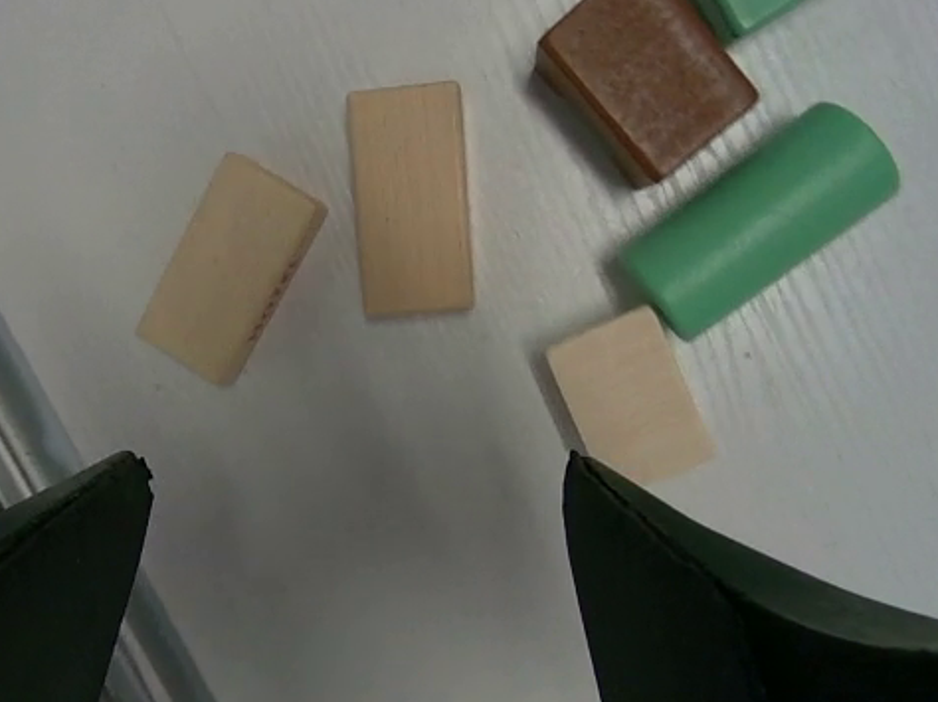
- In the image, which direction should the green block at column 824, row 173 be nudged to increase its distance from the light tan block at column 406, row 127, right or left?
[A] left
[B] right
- B
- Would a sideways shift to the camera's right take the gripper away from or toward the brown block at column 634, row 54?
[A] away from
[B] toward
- B
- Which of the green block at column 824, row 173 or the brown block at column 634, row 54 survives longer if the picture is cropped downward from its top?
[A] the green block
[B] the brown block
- A
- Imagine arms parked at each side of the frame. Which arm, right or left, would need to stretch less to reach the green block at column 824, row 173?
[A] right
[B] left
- A
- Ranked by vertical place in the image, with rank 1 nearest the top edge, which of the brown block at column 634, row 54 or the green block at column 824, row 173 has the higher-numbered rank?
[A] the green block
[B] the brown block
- A
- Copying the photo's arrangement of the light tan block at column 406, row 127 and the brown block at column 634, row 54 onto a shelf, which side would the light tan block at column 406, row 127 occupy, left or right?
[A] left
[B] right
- A
